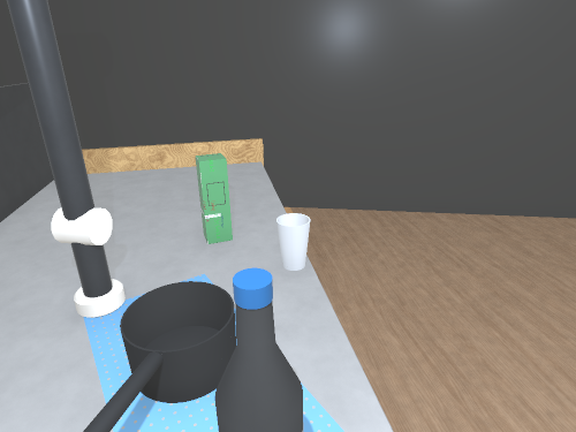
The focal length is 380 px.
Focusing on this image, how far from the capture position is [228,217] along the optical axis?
0.982 metres

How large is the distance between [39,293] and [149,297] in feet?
1.117

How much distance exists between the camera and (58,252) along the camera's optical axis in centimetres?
95.6

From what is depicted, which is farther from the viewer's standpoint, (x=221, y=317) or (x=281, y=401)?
(x=221, y=317)

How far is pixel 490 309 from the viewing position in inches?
75.68

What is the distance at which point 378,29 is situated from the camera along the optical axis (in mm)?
2590

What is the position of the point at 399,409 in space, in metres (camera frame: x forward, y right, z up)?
(1.395, 0.397, -0.695)

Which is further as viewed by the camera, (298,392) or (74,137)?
(74,137)

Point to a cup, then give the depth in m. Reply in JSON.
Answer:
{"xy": [293, 240], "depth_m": 0.827}

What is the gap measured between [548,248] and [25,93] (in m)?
2.933

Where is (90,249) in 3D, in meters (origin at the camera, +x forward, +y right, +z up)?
(0.681, -0.362, -0.061)

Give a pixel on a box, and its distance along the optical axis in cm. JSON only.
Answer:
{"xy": [214, 197], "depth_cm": 94.9}

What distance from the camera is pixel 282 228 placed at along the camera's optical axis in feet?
2.697

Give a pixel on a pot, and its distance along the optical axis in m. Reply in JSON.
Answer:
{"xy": [179, 369], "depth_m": 0.516}

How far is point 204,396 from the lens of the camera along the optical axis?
0.551 metres

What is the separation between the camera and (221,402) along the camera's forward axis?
31.1 centimetres

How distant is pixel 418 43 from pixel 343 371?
2.571m

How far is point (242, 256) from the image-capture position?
0.930m

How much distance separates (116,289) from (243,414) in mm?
537

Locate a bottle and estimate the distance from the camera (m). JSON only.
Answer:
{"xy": [259, 395], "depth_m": 0.296}
